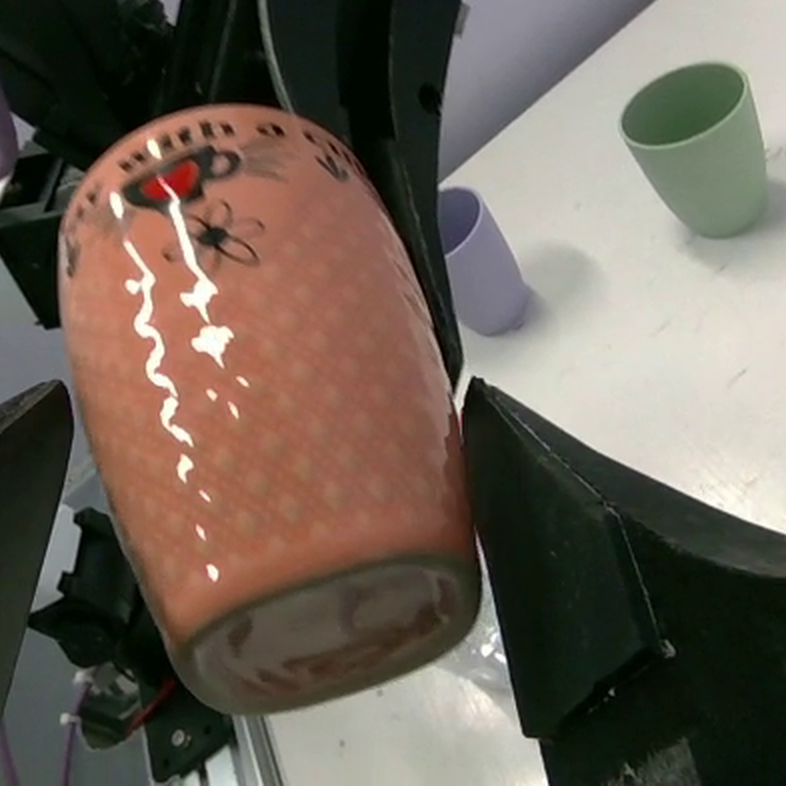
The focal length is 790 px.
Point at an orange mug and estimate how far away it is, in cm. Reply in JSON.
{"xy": [265, 395], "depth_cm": 11.0}
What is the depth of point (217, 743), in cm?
54.0
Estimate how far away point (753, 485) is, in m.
0.439
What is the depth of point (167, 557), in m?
0.107
